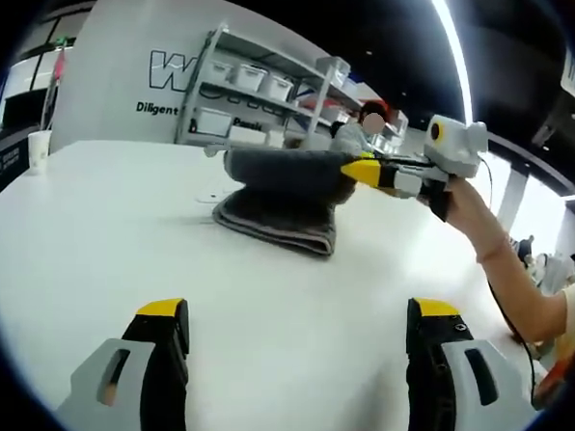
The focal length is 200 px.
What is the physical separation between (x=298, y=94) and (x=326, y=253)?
314.5cm

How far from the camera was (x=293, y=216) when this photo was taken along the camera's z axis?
0.275 meters

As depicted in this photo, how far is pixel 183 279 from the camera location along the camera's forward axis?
0.489 feet

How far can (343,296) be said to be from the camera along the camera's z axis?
186mm

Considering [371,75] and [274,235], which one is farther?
[371,75]

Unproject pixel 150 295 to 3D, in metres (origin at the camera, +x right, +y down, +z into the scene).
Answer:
(-0.102, 0.060, 0.119)

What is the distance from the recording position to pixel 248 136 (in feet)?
7.330

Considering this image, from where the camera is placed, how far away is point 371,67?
2.874 metres

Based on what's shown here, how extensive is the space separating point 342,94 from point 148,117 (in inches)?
104.26

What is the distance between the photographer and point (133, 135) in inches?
67.37

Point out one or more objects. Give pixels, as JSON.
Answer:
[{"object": "white table", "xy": [80, 231]}]

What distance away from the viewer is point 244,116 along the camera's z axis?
2483mm

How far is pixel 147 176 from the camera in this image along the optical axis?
333 millimetres

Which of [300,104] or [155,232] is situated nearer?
[155,232]

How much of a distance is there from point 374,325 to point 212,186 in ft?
1.171

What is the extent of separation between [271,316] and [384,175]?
7.22 inches

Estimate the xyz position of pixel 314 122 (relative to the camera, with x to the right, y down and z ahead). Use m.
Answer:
(0.324, -1.156, 2.358)

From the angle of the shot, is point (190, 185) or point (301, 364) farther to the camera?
point (190, 185)
